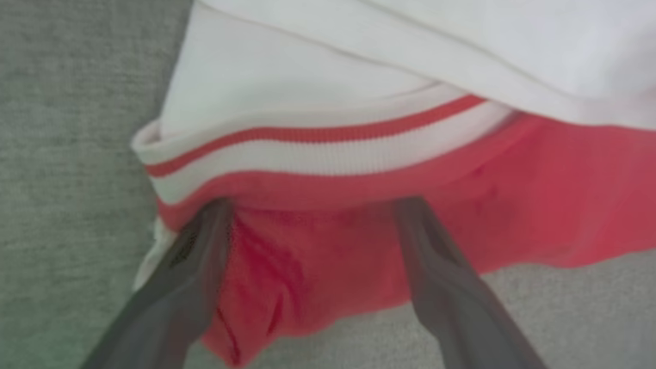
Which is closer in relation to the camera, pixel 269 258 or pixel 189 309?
pixel 189 309

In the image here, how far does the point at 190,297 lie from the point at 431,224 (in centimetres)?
5.1

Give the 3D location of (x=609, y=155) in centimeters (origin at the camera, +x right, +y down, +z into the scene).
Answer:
(9.5, -1.0, 14.0)

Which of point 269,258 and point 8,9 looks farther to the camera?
point 269,258

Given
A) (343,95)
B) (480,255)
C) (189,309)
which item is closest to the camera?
(189,309)

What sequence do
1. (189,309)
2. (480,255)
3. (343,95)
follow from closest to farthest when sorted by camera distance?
(189,309)
(343,95)
(480,255)

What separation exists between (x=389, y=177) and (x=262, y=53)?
4.3 cm

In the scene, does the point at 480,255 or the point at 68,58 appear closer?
the point at 68,58

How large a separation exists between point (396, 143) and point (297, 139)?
0.98 inches

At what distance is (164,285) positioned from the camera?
76 millimetres

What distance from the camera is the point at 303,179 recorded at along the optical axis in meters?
0.101

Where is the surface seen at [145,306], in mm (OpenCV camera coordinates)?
(-31, 21, 71)

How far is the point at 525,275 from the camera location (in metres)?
0.143

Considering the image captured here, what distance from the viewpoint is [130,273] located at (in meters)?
0.096

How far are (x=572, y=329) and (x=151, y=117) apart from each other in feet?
0.534

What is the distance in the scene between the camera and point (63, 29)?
8.4 cm

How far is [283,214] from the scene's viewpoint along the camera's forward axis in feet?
0.346

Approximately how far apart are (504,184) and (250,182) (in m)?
0.077

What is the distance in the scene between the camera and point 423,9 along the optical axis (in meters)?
0.101

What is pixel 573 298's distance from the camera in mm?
155

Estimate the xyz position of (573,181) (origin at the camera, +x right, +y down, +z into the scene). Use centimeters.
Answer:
(7.9, -0.1, 13.5)

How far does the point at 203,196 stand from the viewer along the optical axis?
95 millimetres
